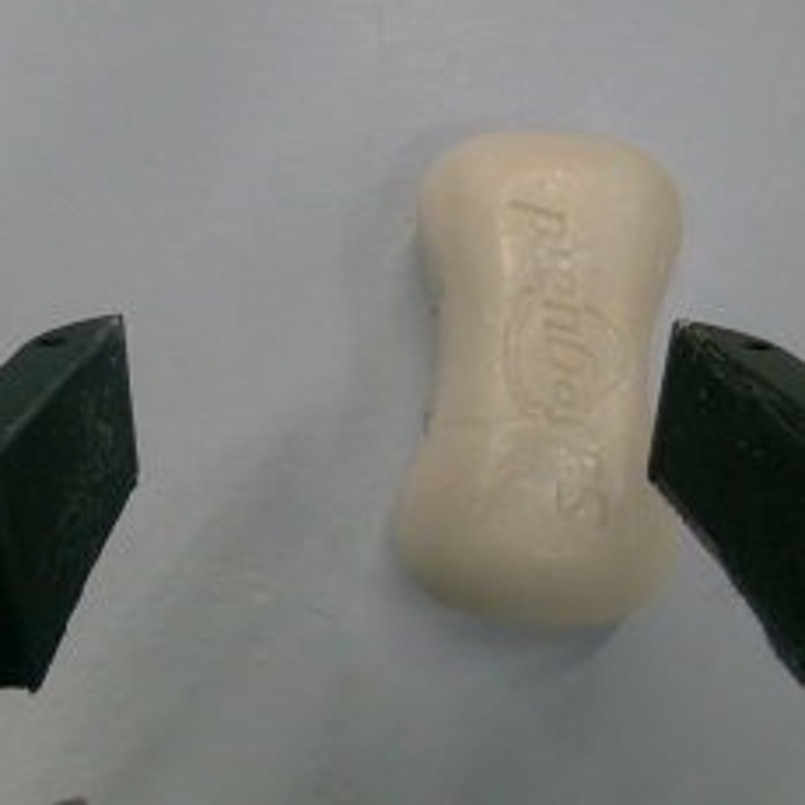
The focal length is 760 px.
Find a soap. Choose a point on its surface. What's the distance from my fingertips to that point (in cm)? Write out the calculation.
Where the fingertips would meet: at (380, 352), depth ≈ 10.8 cm
Soap: at (533, 530), depth ≈ 13.0 cm
Ahead = object depth - fingertip depth = 13.0 - 10.8 = 2.2 cm
Right of the fingertips ≈ 2.7 cm
Down from the fingertips ≈ 2.9 cm
Distance = √(ahead² + right² + down²) = √(2.2² + 2.7² + 2.9²) = 4.5 cm
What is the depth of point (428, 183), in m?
0.150
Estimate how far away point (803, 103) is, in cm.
17.4
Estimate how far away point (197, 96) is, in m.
0.175
